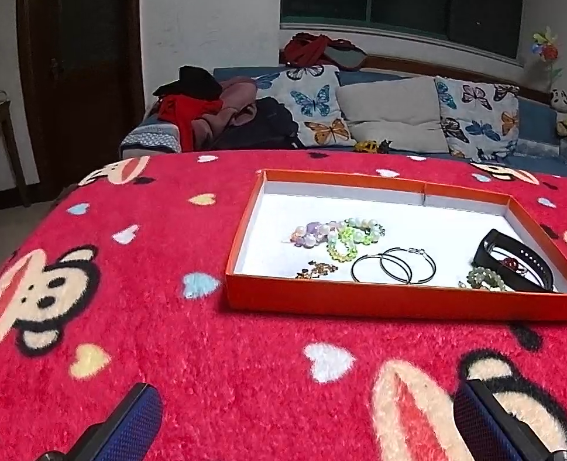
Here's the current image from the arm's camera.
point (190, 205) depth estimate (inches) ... 15.5
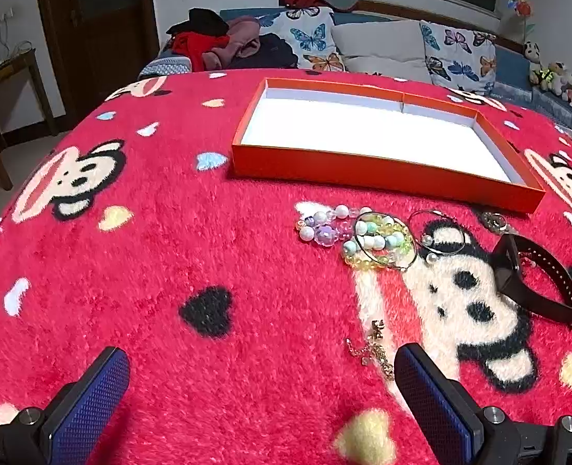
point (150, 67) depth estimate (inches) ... 45.0
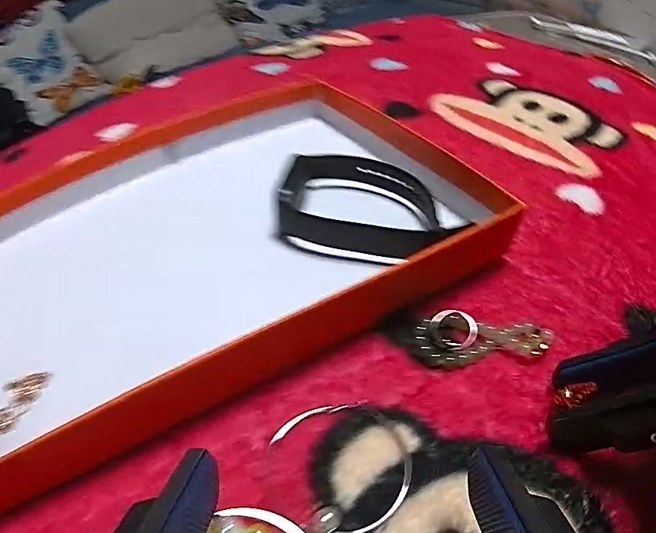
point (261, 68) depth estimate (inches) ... 17.2
